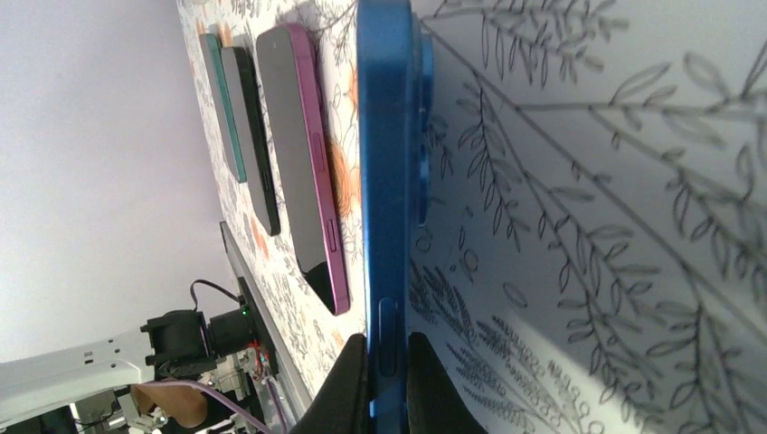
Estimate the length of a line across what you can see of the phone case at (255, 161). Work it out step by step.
Actual size ≈ 14.5 cm
Edge pixels: (235, 47), (268, 233)
Size in the image = √((268 - 235)² + (233 - 47)²) = 189 px
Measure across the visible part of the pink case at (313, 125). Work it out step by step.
Actual size ≈ 13.8 cm
Edge pixels: (294, 24), (348, 309)
Size in the image = √((348 - 294)² + (309 - 24)²) = 290 px
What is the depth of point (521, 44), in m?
0.08
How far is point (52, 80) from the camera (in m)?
0.61
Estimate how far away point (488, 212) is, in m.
0.10
